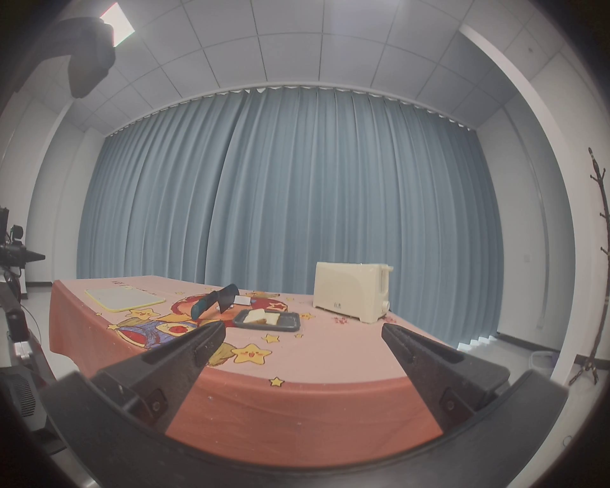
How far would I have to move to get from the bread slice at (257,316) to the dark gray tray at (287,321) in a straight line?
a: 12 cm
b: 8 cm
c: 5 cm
b
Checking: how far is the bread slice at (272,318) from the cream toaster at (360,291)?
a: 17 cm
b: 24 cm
b
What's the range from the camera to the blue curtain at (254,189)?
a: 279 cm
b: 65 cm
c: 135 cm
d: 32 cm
c
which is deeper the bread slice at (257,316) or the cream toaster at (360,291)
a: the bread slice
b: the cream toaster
b
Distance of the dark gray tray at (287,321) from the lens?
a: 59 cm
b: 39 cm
b
